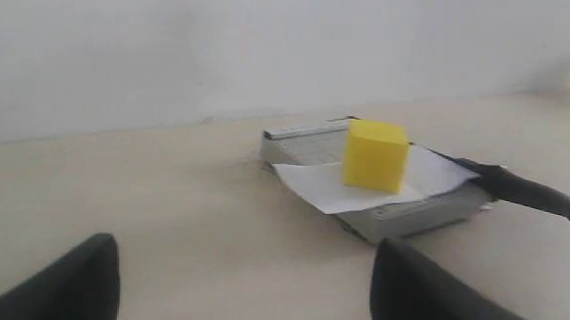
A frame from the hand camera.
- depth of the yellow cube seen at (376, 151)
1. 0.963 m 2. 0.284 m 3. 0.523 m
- 3. 0.523 m
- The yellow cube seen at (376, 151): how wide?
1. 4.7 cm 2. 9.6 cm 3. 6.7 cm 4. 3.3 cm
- 3. 6.7 cm
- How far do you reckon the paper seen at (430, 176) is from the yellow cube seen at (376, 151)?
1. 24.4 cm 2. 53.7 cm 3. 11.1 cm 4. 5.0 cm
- 3. 11.1 cm
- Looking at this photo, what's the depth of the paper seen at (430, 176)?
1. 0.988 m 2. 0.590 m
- 2. 0.590 m
